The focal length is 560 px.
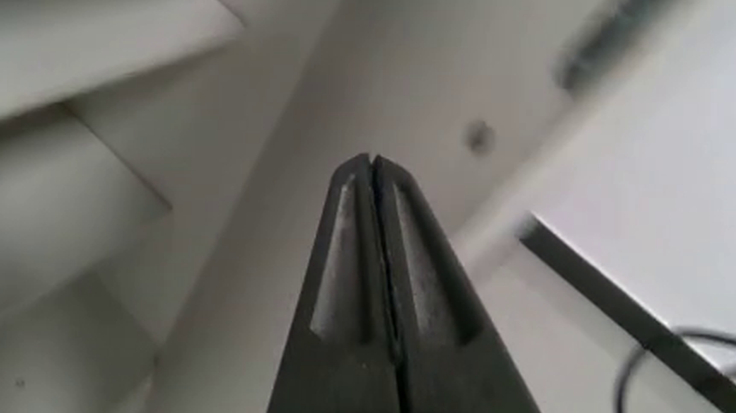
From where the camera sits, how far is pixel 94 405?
2.127 ft

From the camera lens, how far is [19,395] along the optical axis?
0.615 metres

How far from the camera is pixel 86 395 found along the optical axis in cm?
64.8

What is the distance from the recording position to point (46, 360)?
0.644m
